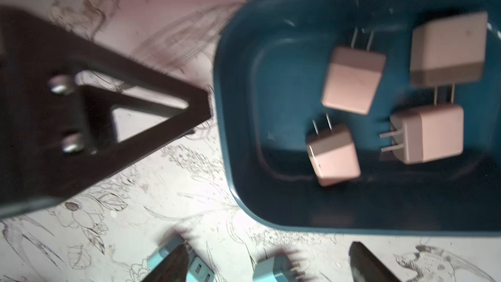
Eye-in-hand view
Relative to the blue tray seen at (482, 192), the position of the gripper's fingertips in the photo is lower.
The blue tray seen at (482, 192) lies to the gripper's right.
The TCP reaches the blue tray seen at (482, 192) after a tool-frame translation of 7.3 inches to the right, 0.9 inches down and 2.9 inches forward.
